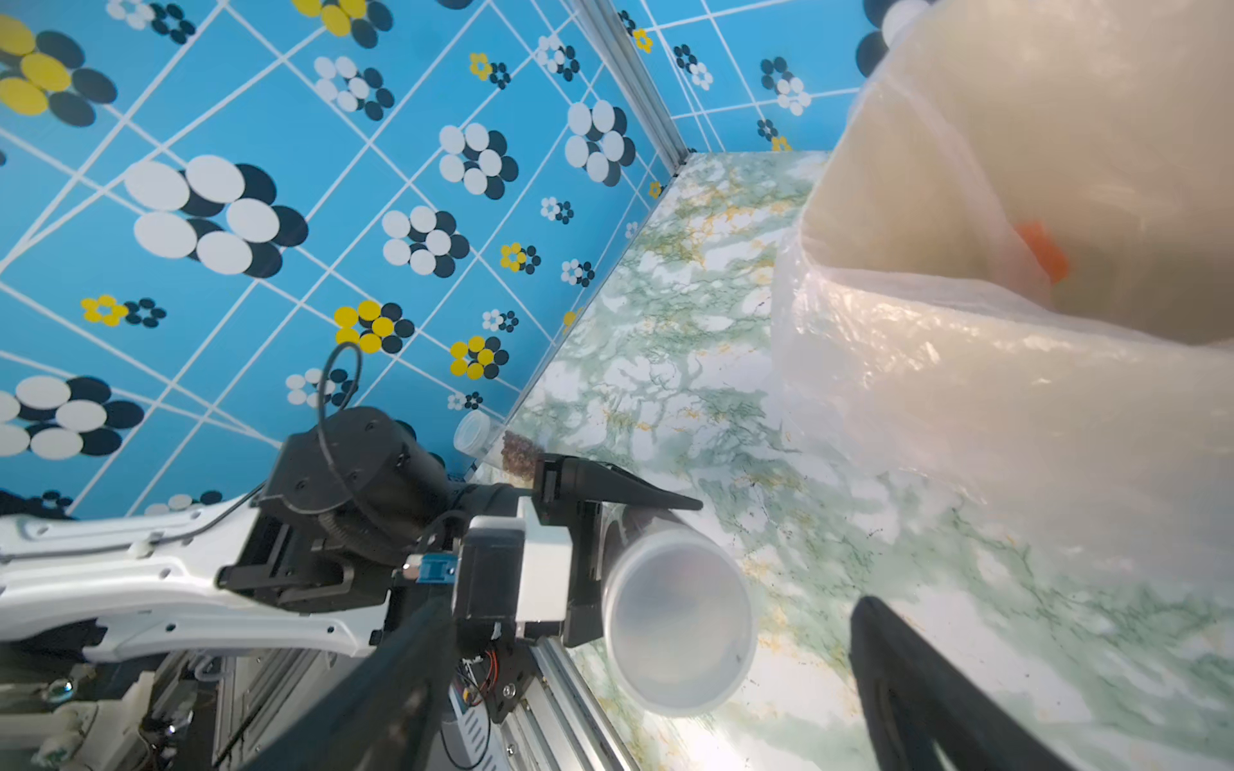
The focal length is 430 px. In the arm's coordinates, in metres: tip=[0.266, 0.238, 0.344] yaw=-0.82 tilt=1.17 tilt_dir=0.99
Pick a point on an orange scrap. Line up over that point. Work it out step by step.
Orange scrap: at (1040, 251)
Where the gripper would land: (741, 656)
Gap right in the picture: about 0.201 m
Gap up in the picture: about 0.231 m
Picture right, in the arm's axes = (cos(yaw), sin(yaw)) = (cos(-0.82), sin(-0.82)) = (0.682, -0.731)
Picture up, in the arm's axes = (-sin(yaw), cos(yaw)) = (0.731, 0.682)
Move = gap right * picture right + gap up * picture up = 0.201 * (0.682, -0.731) + 0.231 * (0.731, 0.682) = (0.306, 0.011) m
New position = tip + move = (0.266, 0.238) + (0.306, 0.011) = (0.572, 0.249) m
Length of the move = sqrt(0.306^2 + 0.011^2) = 0.306 m
Lined up before the move (within 0.02 m)? 0.306 >= 0.02, so no
